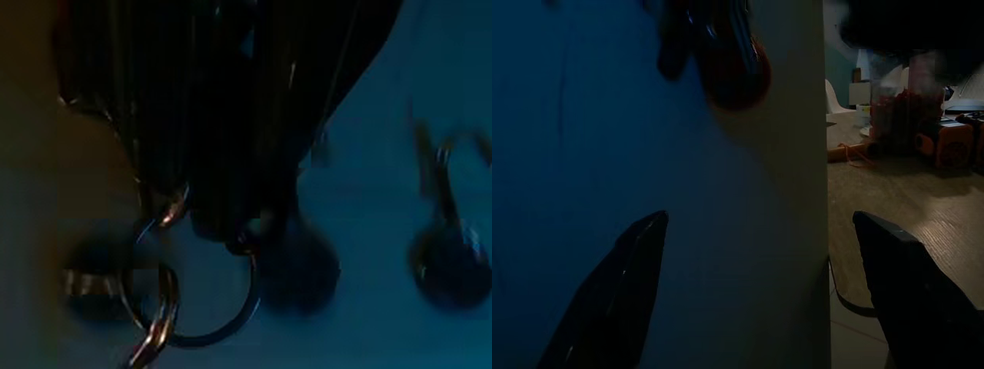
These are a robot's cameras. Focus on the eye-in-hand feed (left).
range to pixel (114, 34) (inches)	3.0
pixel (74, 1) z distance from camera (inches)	2.9
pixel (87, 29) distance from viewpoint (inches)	3.0
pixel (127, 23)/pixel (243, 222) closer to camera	pixel (127, 23)
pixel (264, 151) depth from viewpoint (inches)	3.8
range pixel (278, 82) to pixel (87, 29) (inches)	1.0
